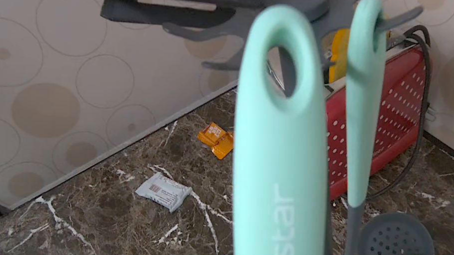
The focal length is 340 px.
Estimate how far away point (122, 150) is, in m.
0.67
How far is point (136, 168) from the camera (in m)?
0.64
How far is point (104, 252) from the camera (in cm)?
53.6
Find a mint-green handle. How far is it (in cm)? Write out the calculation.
Pixel: (281, 127)
Endpoints: (233, 223), (324, 223)
Size in pixels = 324 - 233 = 91 px
True size ≈ 2.0 cm
Distance from the camera = focal length * true size / size in pixels = 340 * 2.0 / 91 = 7.5 cm
